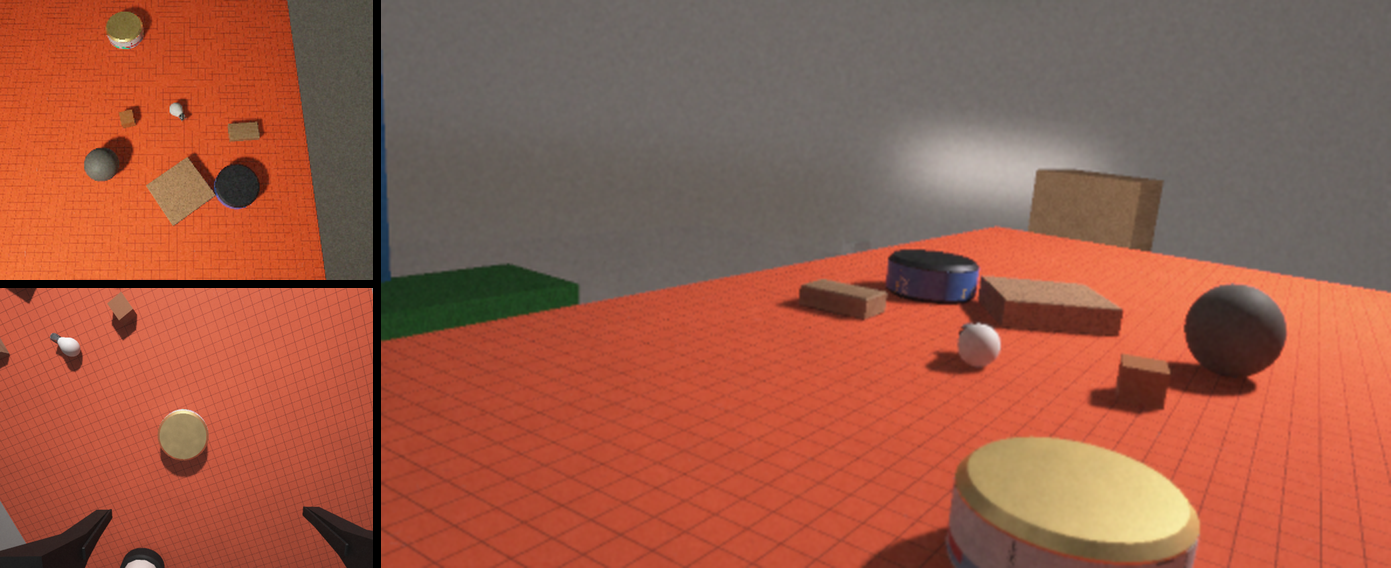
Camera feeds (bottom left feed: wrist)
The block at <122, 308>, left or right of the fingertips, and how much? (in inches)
left: 4.3 in
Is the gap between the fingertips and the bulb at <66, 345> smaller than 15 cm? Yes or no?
no
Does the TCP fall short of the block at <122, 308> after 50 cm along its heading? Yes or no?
no
